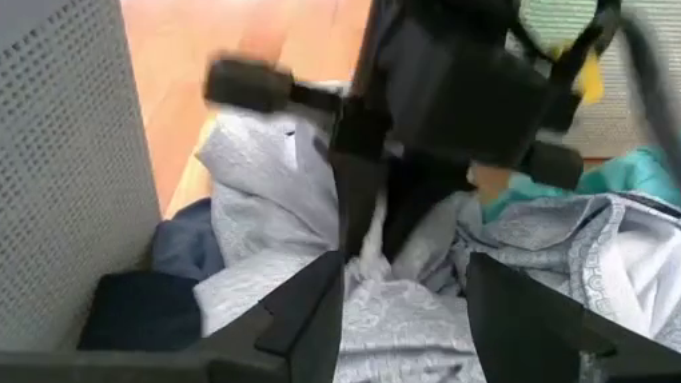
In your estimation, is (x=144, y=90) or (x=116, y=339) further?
(x=144, y=90)

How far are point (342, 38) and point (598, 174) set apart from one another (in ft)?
1.082

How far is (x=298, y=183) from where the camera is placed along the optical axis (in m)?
0.246

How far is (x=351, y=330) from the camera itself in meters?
0.179

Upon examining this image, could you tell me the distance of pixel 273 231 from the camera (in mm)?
241

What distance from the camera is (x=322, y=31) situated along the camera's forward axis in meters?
0.488

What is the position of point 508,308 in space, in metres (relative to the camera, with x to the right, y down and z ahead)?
(0.030, 0.021, 0.076)

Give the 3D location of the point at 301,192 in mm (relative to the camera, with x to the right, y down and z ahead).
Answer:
(-22, 1, 244)

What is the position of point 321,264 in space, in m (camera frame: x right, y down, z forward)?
(-0.004, 0.016, 0.096)

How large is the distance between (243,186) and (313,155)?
4.5cm

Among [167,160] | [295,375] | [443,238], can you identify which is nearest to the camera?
[295,375]

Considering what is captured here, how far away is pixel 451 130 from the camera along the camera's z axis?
13.2 centimetres

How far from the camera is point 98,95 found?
0.575 ft

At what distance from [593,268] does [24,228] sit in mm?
224

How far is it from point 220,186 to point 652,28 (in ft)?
0.928

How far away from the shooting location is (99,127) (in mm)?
183

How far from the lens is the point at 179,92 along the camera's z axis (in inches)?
16.15

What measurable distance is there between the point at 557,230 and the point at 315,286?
163mm

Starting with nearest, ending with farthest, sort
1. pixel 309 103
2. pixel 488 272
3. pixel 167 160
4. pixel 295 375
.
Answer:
pixel 295 375
pixel 488 272
pixel 309 103
pixel 167 160

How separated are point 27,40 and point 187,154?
0.755ft

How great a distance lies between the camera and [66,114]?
160mm

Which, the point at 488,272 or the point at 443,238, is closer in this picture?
the point at 488,272

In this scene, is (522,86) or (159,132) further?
(159,132)
